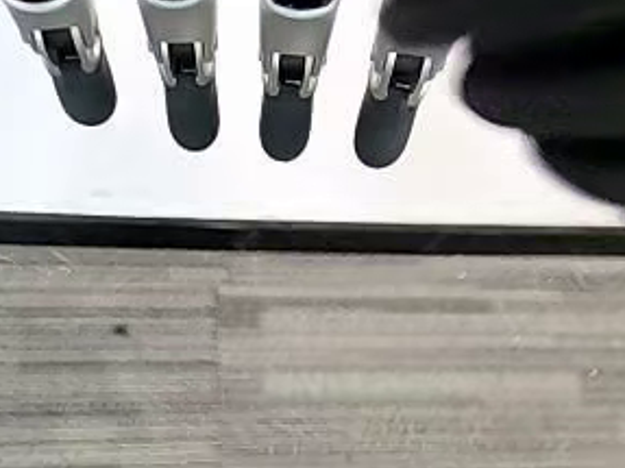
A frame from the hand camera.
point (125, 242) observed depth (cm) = 61.1
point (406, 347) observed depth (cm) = 64.2
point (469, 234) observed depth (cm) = 68.5
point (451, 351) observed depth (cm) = 65.3
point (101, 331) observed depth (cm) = 57.7
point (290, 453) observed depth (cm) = 57.8
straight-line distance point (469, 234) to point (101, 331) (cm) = 36.1
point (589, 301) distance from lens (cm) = 71.1
